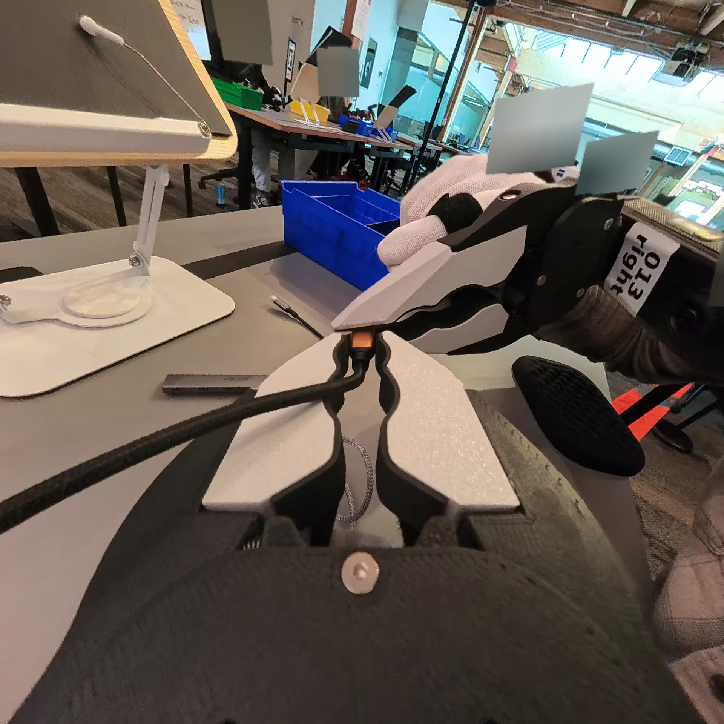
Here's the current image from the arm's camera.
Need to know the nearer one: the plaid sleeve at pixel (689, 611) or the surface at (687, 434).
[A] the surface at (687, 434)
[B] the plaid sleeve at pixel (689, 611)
B
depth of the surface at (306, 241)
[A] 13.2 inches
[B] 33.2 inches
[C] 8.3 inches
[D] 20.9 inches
D
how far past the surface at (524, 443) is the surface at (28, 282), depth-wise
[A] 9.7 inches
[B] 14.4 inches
A
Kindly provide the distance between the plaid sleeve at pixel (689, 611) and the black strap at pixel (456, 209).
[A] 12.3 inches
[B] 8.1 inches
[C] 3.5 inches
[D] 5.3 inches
A
